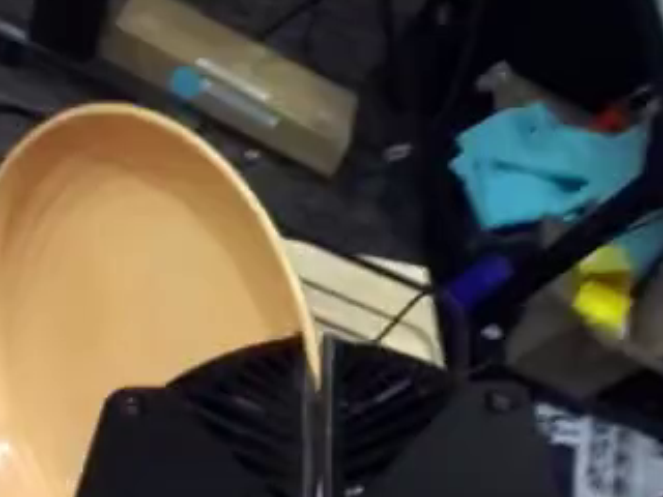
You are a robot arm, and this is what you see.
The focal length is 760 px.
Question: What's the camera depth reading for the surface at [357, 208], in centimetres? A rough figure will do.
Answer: 230

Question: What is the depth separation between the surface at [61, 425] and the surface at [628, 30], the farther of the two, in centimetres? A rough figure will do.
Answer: 219

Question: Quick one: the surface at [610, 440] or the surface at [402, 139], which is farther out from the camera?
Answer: surface at [402, 139]

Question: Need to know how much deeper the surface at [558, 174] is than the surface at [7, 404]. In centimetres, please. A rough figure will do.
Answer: 193

